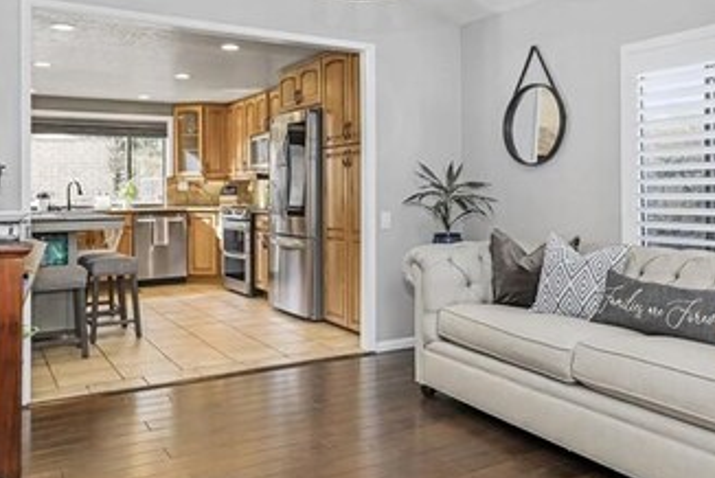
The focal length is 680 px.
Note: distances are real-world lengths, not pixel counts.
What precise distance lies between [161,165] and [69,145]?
121cm

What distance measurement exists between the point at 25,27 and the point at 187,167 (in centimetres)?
592

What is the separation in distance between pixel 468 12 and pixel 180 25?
2.09 m

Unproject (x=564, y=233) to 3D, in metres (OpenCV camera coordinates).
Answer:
(1.35, -0.04, 4.38)

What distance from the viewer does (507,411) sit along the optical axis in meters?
3.24

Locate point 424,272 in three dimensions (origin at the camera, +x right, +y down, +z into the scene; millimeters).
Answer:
(382, 183, 3851)

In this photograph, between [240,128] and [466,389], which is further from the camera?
[240,128]

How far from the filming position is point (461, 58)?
516cm

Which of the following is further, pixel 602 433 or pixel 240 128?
pixel 240 128

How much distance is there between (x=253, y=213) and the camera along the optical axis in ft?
24.5

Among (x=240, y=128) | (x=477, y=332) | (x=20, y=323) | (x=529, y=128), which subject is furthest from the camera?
(x=240, y=128)

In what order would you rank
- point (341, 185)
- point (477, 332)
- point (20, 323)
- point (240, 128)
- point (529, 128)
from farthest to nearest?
point (240, 128) > point (341, 185) > point (529, 128) > point (477, 332) > point (20, 323)

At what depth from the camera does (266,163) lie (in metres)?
7.19

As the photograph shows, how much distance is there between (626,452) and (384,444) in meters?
1.07

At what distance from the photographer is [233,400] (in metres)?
3.87

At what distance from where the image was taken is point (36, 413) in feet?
12.2

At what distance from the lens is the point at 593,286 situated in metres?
3.32

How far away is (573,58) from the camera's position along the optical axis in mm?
4192

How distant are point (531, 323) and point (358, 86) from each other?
258 cm

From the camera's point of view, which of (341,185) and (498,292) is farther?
(341,185)

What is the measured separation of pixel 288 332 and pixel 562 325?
9.66 ft

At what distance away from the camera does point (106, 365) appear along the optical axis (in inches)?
185

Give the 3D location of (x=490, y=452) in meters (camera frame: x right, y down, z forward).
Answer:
(0.60, 0.94, 3.10)
